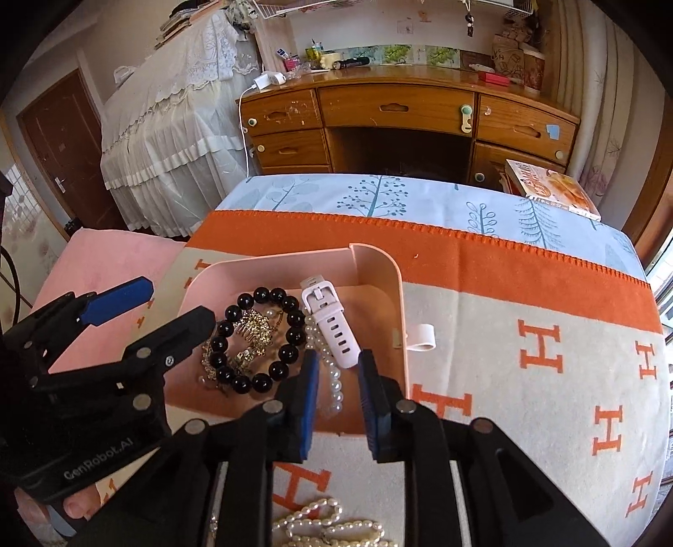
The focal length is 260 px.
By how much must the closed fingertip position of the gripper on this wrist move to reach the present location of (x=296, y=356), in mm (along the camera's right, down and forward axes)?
(-32, 13, 56)

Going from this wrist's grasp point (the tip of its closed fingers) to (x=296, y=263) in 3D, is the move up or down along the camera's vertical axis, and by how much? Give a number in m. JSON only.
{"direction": "up", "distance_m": 0.058}

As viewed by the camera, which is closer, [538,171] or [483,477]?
[483,477]

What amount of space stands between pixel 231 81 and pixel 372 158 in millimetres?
738

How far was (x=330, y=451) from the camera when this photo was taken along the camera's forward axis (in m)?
0.151

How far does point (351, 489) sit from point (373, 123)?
872mm

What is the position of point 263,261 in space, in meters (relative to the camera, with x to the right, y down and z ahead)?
(-0.060, -0.023, 0.202)

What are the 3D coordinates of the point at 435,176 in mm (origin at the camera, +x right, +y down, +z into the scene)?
(436, -502, 1008)

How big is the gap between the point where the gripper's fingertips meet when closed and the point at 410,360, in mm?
73

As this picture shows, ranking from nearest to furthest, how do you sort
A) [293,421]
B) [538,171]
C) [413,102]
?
[293,421] → [538,171] → [413,102]

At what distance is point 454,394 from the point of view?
0.517ft

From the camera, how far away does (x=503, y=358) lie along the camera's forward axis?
0.163 meters

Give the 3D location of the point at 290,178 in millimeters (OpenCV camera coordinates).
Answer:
(-73, -171, 364)

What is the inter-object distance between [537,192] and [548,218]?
0.861ft

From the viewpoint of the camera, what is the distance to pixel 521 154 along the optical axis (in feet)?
1.820

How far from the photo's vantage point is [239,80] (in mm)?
773

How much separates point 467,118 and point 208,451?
841mm

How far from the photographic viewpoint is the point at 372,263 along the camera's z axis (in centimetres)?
19.2

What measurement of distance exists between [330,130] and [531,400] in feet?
3.044

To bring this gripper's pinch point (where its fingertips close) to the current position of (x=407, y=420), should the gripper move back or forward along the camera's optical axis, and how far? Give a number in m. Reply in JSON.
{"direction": "back", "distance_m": 0.058}

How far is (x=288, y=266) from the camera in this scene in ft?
0.674

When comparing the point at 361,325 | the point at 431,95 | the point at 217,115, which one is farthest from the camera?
the point at 217,115

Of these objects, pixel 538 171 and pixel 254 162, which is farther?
pixel 254 162

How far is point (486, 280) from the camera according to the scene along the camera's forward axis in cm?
20.4

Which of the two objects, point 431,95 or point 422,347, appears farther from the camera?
point 431,95

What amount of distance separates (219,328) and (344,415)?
0.404 feet

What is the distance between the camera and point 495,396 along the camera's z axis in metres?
0.149
